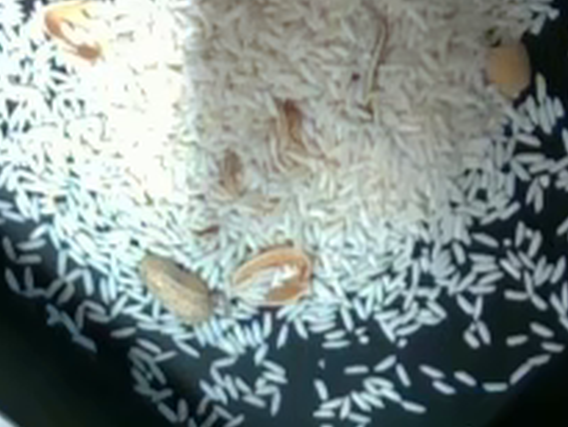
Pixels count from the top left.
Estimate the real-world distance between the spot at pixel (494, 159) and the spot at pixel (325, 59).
4.8 centimetres
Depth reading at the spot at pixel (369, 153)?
21.9 centimetres
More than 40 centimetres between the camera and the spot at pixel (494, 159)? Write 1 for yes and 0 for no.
0
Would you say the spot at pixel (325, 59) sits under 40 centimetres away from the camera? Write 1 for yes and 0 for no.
1
